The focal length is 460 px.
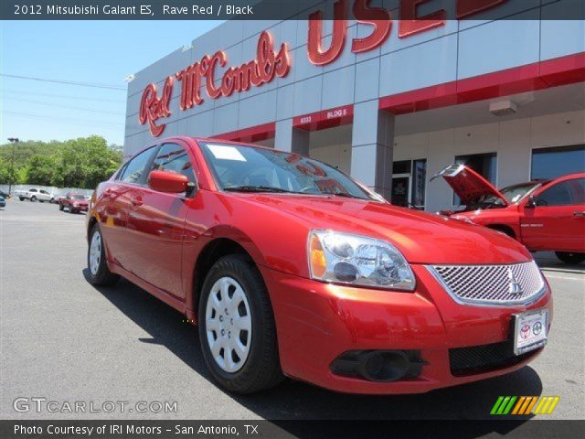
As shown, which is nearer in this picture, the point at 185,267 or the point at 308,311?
the point at 308,311

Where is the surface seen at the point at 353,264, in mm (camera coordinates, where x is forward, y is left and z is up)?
(2113, -278, -207)

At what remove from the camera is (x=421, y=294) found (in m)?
2.07

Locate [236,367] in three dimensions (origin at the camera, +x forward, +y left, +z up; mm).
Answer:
(2488, 303, -796)

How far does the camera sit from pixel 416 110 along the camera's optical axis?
13.1 metres

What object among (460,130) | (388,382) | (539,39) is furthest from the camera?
(460,130)

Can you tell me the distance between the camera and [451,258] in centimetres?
221

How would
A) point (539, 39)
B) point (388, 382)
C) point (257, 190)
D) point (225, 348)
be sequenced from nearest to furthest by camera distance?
point (388, 382), point (225, 348), point (257, 190), point (539, 39)

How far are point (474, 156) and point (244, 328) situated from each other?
47.3ft

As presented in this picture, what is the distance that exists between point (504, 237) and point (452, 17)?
420 inches

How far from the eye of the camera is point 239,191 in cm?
301

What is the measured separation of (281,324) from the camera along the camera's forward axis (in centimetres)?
221

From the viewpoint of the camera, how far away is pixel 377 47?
43.7 ft

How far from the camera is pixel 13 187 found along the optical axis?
79812 mm

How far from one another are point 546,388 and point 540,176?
1232 cm

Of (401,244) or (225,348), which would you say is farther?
(225,348)

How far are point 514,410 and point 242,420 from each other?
4.79 ft

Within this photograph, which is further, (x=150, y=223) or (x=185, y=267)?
(x=150, y=223)

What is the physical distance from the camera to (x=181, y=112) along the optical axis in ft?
72.6

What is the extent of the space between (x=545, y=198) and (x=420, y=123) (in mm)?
7268

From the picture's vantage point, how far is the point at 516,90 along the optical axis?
430 inches

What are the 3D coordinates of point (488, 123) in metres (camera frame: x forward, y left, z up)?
(14.59, -6.20, 3.05)

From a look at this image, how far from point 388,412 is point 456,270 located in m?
0.86
